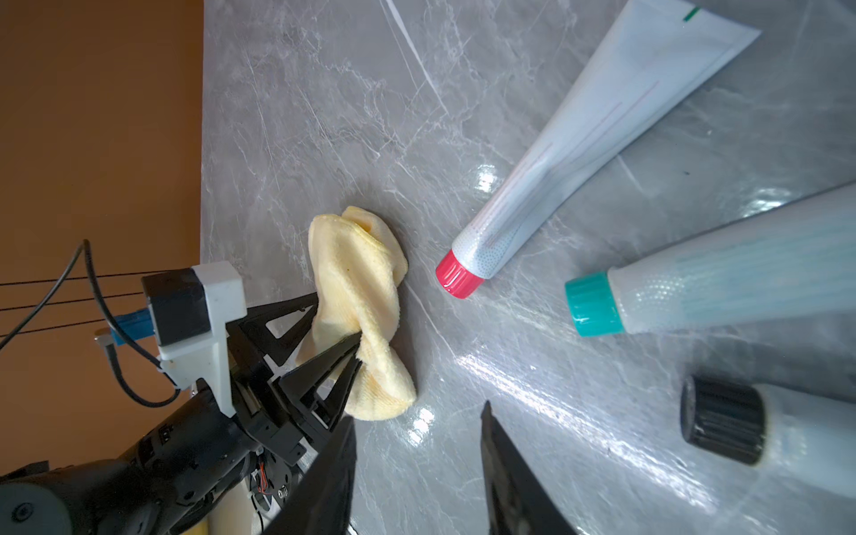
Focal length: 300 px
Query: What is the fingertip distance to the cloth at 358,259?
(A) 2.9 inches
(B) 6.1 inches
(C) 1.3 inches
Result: B
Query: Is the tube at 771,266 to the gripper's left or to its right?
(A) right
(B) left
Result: A
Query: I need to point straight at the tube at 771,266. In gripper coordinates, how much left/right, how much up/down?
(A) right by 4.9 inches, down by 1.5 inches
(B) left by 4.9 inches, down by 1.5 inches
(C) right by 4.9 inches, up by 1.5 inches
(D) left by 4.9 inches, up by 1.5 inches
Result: C
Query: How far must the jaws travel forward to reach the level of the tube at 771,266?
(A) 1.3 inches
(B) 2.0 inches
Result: A
